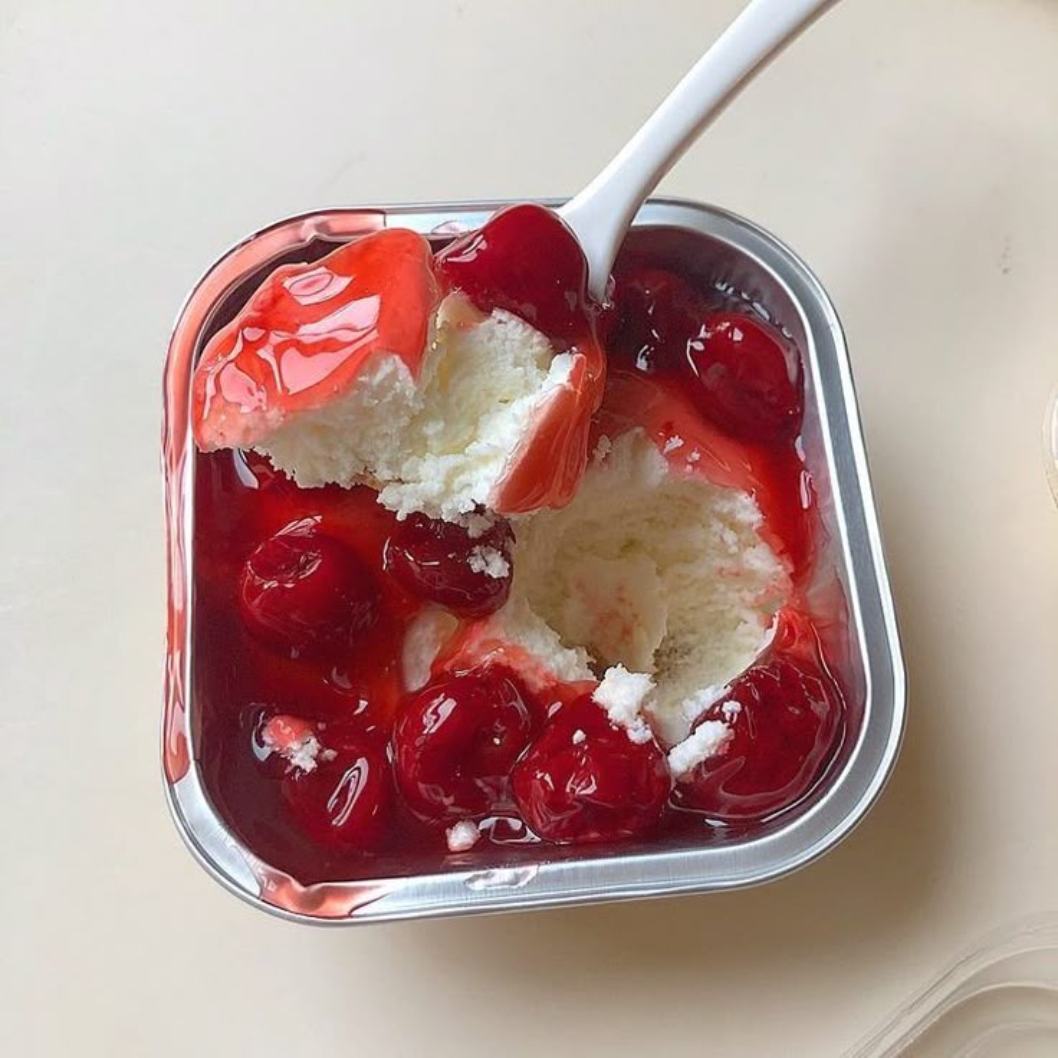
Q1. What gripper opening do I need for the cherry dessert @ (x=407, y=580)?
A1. 100 mm

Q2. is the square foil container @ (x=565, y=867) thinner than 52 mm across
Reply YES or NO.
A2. NO

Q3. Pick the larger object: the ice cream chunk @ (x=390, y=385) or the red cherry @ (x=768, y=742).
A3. the ice cream chunk

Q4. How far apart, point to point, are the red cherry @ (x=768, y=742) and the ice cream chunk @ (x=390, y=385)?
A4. 71 mm

